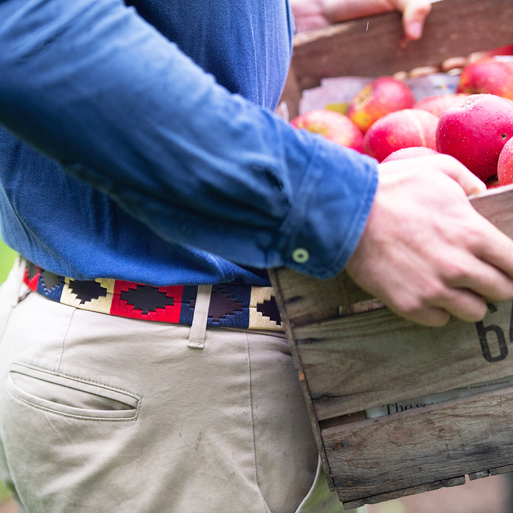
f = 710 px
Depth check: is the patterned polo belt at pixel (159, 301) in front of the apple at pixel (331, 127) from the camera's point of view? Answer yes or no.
Yes
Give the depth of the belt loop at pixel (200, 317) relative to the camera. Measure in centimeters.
57.7 centimeters
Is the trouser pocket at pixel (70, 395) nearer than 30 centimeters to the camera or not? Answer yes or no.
No
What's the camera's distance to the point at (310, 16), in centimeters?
106.8 centimeters
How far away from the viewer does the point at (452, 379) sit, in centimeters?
52.4 centimeters
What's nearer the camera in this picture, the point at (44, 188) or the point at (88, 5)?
The point at (88, 5)
